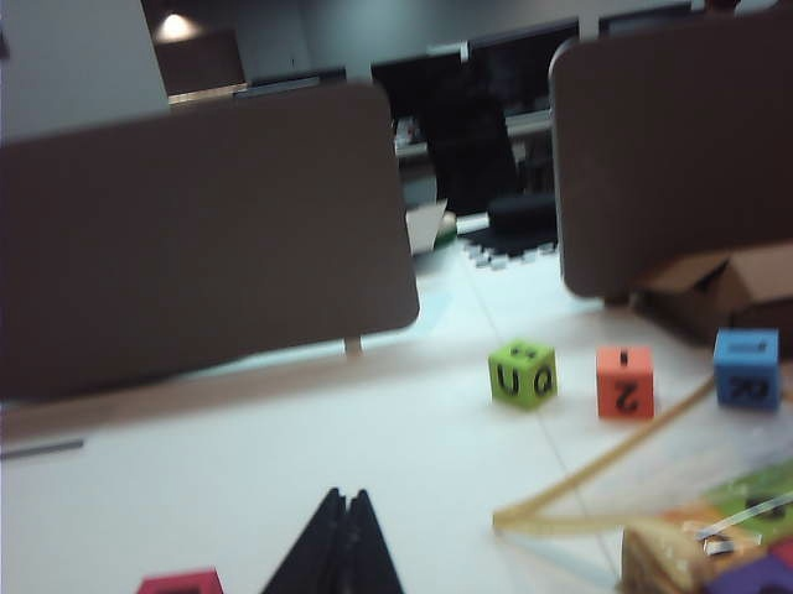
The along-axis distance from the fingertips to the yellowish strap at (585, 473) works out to 10.6 inches.
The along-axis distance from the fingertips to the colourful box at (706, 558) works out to 4.9 inches.
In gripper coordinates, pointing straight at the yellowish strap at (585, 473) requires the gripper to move down.
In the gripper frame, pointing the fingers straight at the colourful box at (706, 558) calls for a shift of 6.6 inches right and 7.7 inches down.
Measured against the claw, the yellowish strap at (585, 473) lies right.
